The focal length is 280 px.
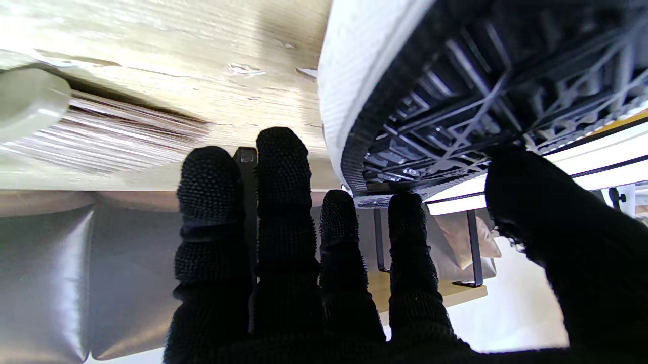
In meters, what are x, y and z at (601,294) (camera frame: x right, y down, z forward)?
(0.052, 0.022, 0.052)

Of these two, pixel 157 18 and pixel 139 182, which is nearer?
pixel 157 18

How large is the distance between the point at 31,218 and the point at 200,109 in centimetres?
40.2

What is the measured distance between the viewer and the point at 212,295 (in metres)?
0.074

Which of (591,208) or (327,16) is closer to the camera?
(591,208)

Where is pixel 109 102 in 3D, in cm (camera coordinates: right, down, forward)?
(-10.3, -3.6, 12.8)

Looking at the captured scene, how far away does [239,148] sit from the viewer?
0.223m

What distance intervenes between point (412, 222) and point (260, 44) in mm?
95

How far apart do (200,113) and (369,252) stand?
1.475ft

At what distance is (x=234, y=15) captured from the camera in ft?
0.293

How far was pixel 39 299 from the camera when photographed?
352mm

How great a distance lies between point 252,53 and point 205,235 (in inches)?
2.90

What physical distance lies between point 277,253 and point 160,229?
434 millimetres

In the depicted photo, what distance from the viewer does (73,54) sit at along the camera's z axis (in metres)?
0.102

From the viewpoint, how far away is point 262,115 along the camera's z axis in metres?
0.166

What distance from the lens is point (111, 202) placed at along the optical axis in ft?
1.313

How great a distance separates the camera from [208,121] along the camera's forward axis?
17.1cm

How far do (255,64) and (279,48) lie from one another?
0.015 meters

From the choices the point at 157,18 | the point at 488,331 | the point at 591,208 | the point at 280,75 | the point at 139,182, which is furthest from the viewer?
the point at 488,331

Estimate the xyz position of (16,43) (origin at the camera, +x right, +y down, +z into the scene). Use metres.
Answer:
(-0.110, -0.048, 0.094)

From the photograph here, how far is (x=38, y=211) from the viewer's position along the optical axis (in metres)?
0.365

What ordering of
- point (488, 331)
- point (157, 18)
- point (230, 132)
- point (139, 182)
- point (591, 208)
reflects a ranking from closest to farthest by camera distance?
point (591, 208) → point (157, 18) → point (230, 132) → point (139, 182) → point (488, 331)
